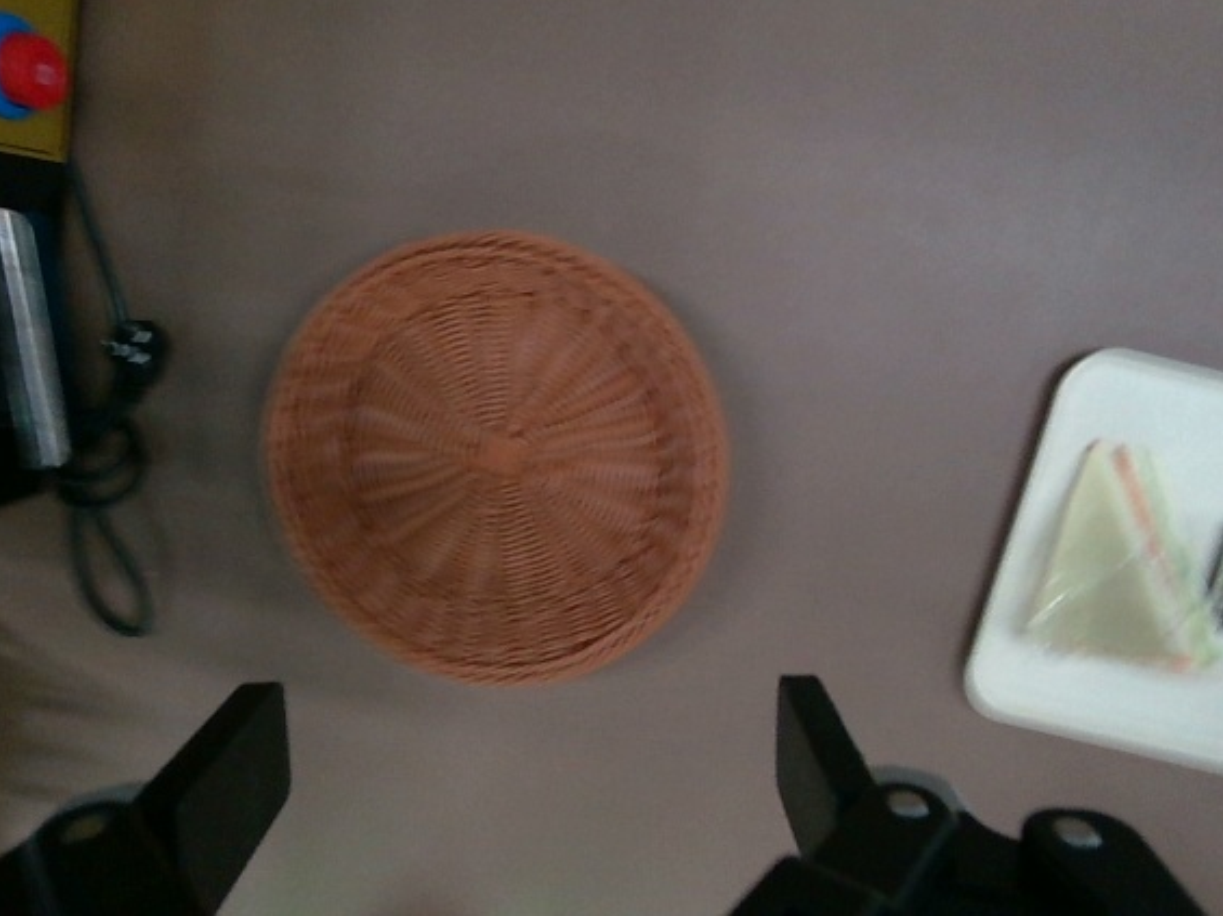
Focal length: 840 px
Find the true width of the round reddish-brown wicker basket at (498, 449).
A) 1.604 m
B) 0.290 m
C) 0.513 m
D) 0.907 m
B)

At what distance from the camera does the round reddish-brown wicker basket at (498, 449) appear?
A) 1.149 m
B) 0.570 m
B)

